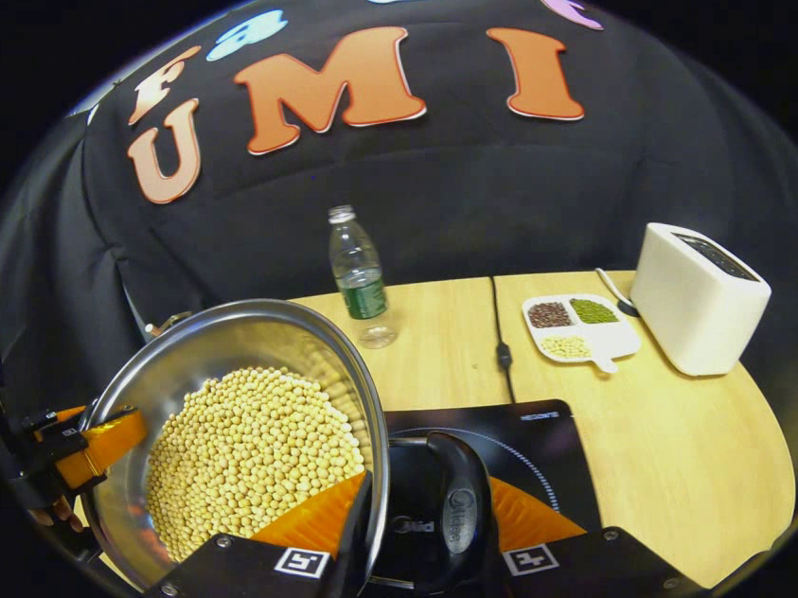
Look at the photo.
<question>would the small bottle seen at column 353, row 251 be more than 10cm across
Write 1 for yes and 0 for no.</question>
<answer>0</answer>
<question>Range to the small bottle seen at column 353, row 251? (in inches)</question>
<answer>14.2in</answer>
